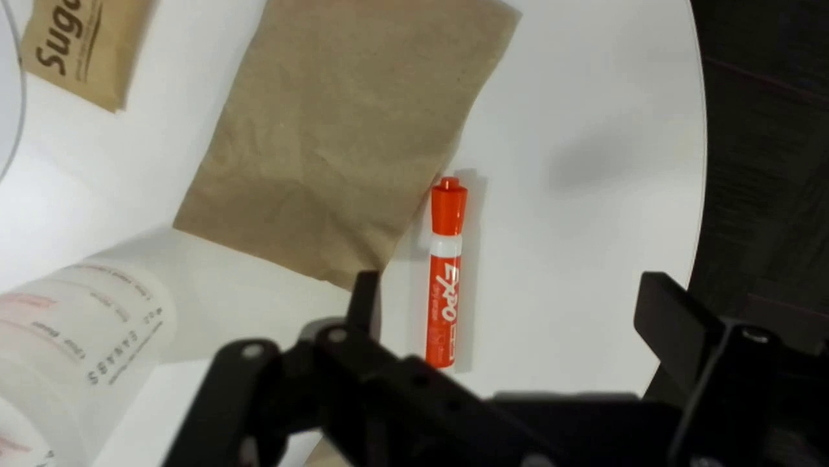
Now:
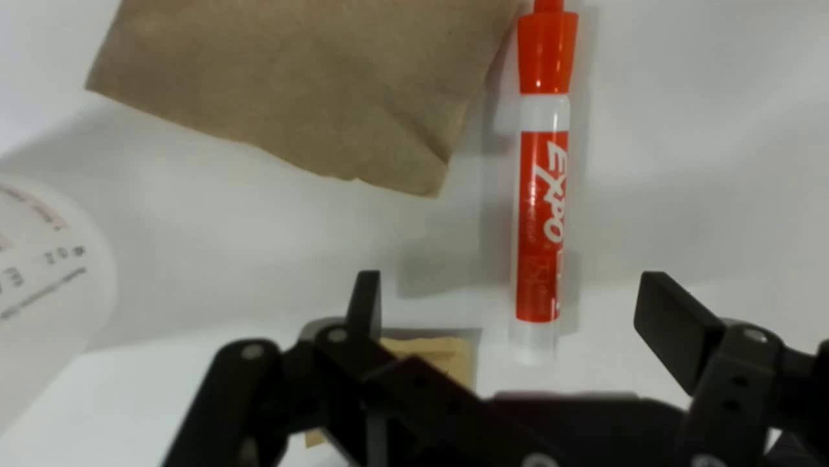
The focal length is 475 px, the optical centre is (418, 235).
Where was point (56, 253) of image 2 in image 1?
[149, 316]
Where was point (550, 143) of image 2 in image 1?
[447, 264]
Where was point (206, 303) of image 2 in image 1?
[230, 338]
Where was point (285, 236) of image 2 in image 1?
[282, 301]
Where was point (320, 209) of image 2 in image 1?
[306, 287]
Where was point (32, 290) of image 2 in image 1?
[140, 342]
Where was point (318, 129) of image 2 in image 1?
[305, 248]
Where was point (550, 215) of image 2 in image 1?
[446, 305]
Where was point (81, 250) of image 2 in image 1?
[160, 310]
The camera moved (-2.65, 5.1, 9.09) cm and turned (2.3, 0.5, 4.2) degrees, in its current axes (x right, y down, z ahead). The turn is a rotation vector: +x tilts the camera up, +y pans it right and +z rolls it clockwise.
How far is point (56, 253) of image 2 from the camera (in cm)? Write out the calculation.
Same point in image 1: (149, 316)
Lens distortion: small
Corrected for the turn = (149, 316) rotated by (-2.3, -0.5, -4.2) degrees = (149, 356)
Parallax in y = 356 − 253 = 103 px
Pixels from centre = 356 − 235 = 121 px
Depth = (focal length × move down − pixels from centre × move ahead) ÷ parallax = (475 × 5.1 − 121 × 9.09) ÷ 103 = (2422.5 − 1099.89) ÷ 103 = 1322.61 ÷ 103 = 12.8 cm
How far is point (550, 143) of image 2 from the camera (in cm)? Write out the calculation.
Same point in image 1: (447, 264)
Lens distortion: small
Corrected for the turn = (447, 264) rotated by (-2.3, -0.5, -4.2) degrees = (446, 281)
Parallax in y = 281 − 143 = 138 px
Pixels from centre = 281 − 235 = 46 px
Depth = (focal length × move down − pixels from centre × move ahead) ÷ parallax = (475 × 5.1 − 46 × 9.09) ÷ 138 = (2422.5 − 418.14) ÷ 138 = 2004.36 ÷ 138 = 14.5 cm
